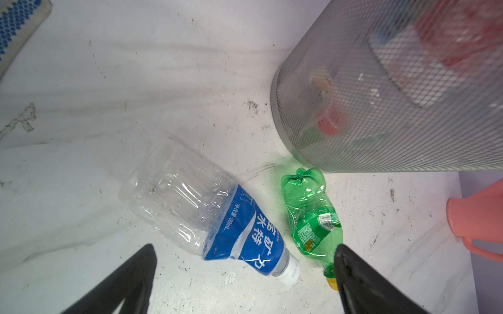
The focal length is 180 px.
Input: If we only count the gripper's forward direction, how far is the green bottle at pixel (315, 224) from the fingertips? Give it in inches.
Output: Approximately 4.9 inches.
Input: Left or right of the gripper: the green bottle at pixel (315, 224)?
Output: Right.
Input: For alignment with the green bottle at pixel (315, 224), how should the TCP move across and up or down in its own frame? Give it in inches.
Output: Right 4.0 inches, down 4.4 inches.
